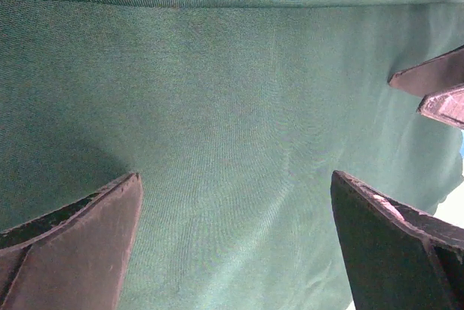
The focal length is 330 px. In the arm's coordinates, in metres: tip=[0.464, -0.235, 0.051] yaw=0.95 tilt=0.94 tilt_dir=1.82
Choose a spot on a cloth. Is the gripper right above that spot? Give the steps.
Cloth: pixel (173, 68)
Spot straight below the gripper: (192, 162)
Offset right in the picture ≈ -0.013 m
Offset up in the picture ≈ 0.049 m
Picture right, in the arm's axes = (cos(yaw), sin(yaw)) = (cos(0.95), sin(0.95)) = (0.582, 0.813)
Picture up, in the arm's axes = (-sin(yaw), cos(yaw)) = (-0.813, 0.582)
Move = offset right × picture right + offset up × picture up = -0.013 × (0.582, 0.813) + 0.049 × (-0.813, 0.582) = (-0.047, 0.018) m
New position = tip + move = (0.464, -0.235) + (-0.047, 0.018) = (0.417, -0.217) m
Distance to move = √((-0.047)² + 0.018²) = 0.050 m
Lined up (within 0.02 m)? 0.050 ≥ 0.02, so no
